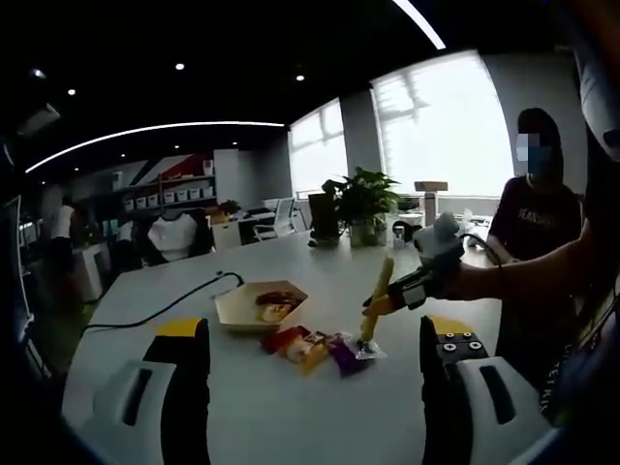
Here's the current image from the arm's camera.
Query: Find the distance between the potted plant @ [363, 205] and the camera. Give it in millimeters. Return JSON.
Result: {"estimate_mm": 888}
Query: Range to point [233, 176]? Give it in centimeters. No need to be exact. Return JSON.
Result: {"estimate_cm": 465}
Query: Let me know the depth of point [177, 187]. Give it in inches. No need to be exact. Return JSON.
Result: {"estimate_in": 152}
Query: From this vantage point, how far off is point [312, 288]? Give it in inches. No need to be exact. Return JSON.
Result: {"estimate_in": 21}
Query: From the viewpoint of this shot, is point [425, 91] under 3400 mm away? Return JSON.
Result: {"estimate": true}
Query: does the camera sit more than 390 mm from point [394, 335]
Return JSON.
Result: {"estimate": false}
